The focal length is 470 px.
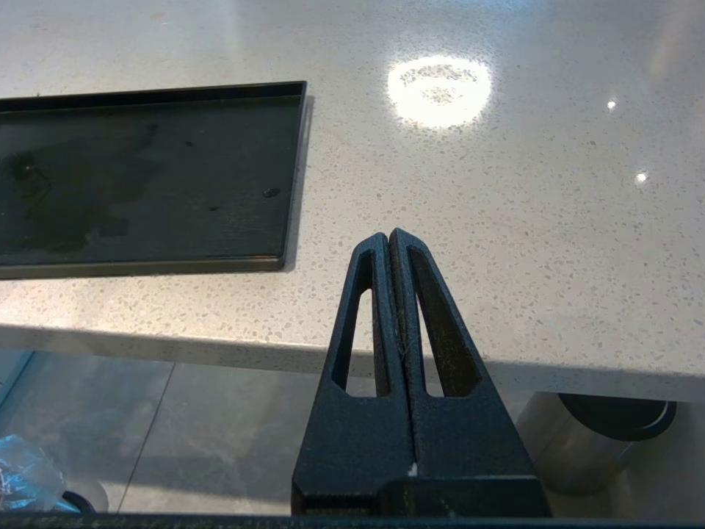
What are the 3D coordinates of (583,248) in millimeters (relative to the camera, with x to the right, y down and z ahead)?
(165, -11, 338)

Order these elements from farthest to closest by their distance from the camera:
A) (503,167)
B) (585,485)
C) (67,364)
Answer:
1. (67,364)
2. (585,485)
3. (503,167)

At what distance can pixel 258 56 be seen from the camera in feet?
1.798

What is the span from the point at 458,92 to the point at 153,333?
0.359 m

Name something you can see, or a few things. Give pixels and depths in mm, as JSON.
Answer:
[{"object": "matte steel cylinder", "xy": [584, 437], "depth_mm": 810}]

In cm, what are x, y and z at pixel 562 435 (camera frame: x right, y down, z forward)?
(38.1, 31.1, 85.4)

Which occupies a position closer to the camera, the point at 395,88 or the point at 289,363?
the point at 289,363

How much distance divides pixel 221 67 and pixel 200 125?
0.396ft

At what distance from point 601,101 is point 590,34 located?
13.7 centimetres

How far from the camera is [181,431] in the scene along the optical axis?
108.1 centimetres

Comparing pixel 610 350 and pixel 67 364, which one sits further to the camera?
pixel 67 364

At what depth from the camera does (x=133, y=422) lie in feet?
3.615

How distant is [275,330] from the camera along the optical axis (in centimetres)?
30.5

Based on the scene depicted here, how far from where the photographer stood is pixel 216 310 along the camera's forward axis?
31.8 centimetres

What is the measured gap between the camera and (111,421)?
3.624ft

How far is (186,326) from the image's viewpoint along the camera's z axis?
311 mm

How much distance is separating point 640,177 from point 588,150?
0.047m

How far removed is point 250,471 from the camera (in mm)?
1017
